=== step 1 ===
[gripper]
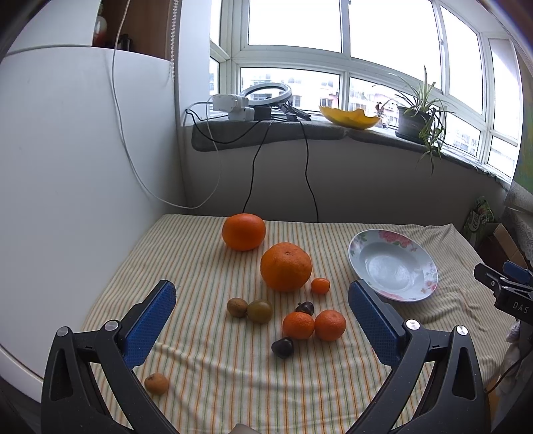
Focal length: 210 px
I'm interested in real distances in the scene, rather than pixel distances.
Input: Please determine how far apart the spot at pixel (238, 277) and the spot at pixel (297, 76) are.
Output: 1259mm
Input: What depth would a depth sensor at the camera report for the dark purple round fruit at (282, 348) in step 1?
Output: 193mm
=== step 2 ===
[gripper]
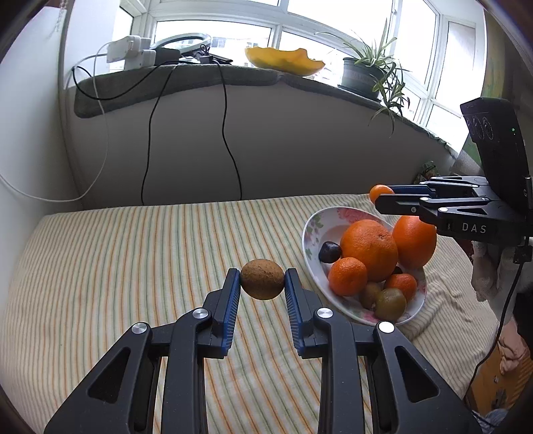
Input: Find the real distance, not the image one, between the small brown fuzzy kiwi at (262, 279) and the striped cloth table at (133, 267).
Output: 159mm
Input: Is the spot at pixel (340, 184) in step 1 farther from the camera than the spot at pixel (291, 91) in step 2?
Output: yes
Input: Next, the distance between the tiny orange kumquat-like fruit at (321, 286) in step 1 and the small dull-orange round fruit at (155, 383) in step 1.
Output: 248mm
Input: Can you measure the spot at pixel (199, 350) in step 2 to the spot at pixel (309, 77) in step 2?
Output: 532mm
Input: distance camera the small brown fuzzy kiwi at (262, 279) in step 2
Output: 112mm
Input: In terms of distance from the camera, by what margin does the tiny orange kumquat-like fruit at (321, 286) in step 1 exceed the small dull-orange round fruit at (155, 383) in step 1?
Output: 133mm
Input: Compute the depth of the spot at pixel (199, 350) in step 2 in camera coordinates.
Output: 66mm
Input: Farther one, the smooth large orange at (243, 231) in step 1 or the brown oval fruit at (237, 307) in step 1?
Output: the smooth large orange
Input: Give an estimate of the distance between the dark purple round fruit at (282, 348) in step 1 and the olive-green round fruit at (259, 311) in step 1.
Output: 55mm
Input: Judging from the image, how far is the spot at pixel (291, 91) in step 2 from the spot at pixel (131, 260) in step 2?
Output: 417mm
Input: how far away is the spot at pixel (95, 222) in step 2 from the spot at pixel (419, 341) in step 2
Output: 444mm
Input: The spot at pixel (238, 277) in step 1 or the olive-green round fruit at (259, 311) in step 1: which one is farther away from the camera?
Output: the spot at pixel (238, 277) in step 1
